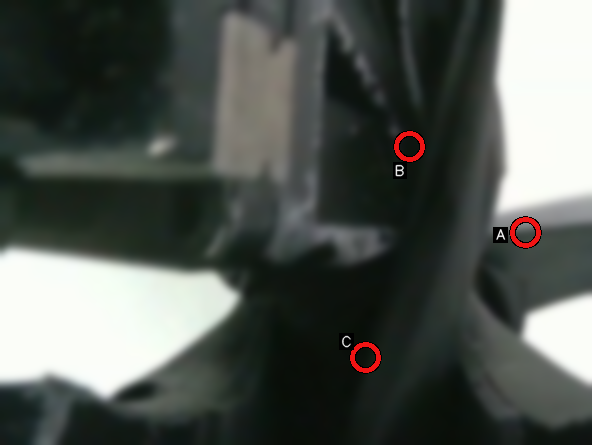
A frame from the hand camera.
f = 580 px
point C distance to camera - 4.2 in.
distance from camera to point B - 4.3 in.
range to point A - 7.1 in.
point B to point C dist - 1.6 in.
